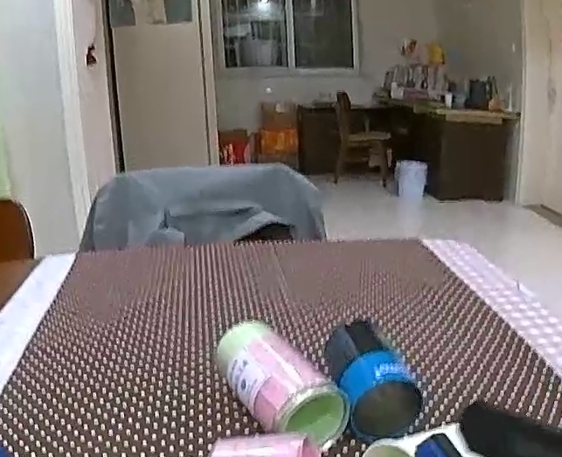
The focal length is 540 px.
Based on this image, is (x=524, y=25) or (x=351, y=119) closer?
(x=524, y=25)

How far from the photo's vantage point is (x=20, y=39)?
217.8 cm

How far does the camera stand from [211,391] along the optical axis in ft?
1.660

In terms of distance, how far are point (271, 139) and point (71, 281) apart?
14.487ft

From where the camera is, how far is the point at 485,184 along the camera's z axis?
4.184 meters

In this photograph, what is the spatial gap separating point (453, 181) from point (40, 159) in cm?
305.8

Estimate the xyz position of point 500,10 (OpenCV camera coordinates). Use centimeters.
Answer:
(188.5, -187.5, 403.9)

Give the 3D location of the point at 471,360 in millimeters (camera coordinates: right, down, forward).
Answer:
(214, 139, 559)

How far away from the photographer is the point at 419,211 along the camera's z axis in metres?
3.843

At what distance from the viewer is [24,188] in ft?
7.769

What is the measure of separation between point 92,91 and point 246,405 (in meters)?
2.762

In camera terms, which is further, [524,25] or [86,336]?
[524,25]

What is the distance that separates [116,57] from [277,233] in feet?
10.353

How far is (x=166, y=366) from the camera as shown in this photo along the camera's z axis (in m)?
0.548

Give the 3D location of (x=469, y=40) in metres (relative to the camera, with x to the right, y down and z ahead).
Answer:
(1.782, -1.771, 4.607)

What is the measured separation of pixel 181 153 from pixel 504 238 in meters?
2.404

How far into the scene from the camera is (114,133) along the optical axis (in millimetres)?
3889

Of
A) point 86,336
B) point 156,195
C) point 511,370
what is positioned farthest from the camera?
point 156,195

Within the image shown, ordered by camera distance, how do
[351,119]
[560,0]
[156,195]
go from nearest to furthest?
[156,195] < [560,0] < [351,119]

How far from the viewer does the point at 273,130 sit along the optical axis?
5161 millimetres

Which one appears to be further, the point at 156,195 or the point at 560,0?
the point at 560,0

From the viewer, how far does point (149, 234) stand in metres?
1.104

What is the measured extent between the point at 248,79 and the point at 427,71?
179.3cm
